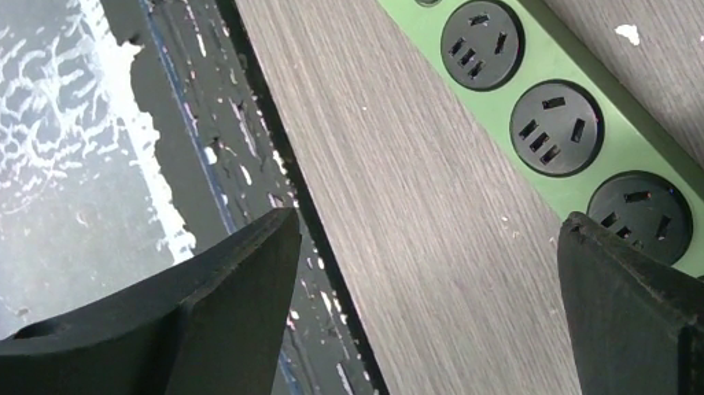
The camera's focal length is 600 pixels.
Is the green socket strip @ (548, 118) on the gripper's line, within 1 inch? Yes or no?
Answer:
No.
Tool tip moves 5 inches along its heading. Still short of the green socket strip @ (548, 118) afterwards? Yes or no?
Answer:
No.
